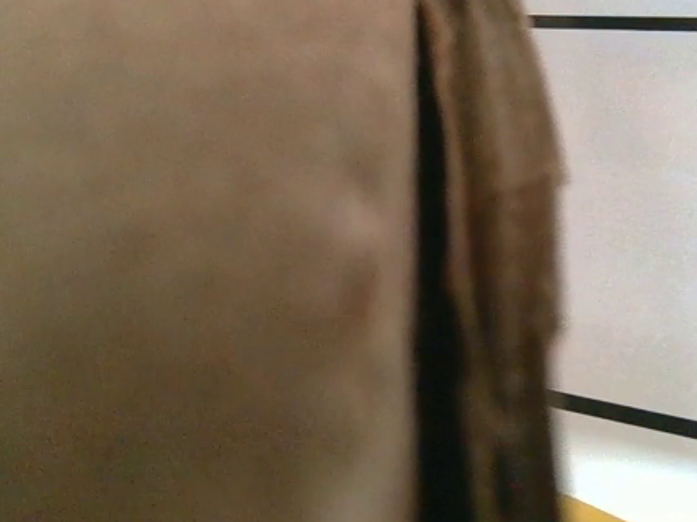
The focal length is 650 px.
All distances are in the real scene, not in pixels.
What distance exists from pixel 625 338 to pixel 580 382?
0.01 metres

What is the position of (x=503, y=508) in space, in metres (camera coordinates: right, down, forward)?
(0.018, 0.028, 0.073)

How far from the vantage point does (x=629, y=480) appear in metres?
0.14

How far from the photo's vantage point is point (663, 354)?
14.4cm

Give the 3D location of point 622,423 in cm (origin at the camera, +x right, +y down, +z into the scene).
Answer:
(6.4, 3.8, 14.4)

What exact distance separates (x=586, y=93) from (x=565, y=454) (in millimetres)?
92

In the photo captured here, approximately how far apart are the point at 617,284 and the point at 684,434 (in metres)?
0.04

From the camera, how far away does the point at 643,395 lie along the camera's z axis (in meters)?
0.14

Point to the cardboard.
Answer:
(144,250)

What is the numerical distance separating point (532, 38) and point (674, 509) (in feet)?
0.41

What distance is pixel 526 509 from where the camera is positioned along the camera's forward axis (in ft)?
0.24

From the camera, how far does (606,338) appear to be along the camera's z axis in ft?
0.49

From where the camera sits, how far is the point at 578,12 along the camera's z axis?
17.0 cm

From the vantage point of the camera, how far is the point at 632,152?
6.15 inches

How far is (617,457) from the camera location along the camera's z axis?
14.3cm
